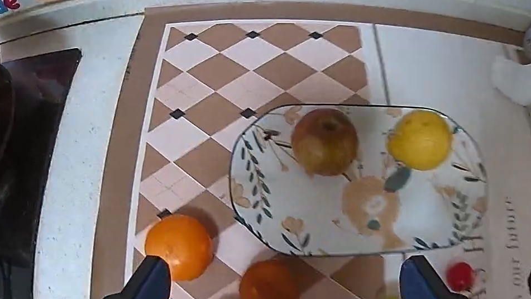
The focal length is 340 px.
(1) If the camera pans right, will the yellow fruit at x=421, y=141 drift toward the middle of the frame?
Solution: Yes
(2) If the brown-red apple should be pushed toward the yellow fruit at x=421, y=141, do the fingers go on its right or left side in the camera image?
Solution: Left
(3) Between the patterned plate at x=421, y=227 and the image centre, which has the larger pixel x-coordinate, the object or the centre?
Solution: The object
